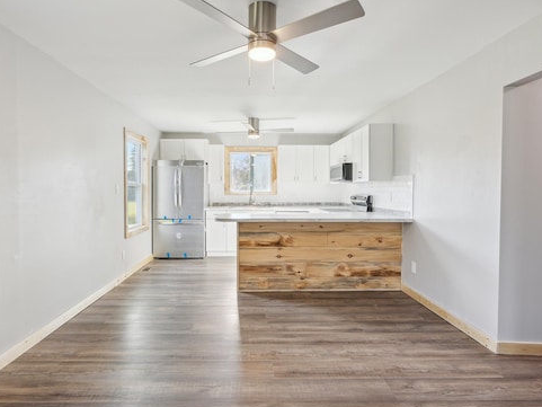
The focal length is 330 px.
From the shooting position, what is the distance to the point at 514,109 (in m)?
2.43

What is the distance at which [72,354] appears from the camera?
233 cm

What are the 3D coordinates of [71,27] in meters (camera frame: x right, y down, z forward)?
(-1.33, -1.17, 2.16)

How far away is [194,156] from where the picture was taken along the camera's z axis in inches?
233

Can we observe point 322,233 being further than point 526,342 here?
Yes

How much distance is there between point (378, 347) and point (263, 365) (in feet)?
2.98

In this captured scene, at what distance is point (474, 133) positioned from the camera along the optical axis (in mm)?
2725

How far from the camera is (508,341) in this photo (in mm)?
2490

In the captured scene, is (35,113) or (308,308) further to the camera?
(308,308)

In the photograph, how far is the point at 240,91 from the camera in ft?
12.0

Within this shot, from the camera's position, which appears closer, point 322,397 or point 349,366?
point 322,397

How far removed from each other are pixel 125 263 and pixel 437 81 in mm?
4176

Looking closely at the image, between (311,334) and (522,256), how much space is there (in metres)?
1.64

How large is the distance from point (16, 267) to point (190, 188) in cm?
342

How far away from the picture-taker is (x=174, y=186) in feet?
18.2

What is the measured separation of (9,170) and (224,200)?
433 cm

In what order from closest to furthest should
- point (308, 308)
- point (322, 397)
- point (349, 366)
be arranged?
point (322, 397) < point (349, 366) < point (308, 308)

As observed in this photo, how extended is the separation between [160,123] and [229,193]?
1837mm

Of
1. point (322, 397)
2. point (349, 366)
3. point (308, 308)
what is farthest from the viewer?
point (308, 308)

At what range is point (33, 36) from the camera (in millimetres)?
2279

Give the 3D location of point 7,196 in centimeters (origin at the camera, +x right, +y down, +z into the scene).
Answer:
(-178, -5, 218)

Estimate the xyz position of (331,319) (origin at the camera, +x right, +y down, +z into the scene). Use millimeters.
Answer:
(548, 1059, 3068)

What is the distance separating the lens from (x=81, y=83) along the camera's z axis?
124 inches
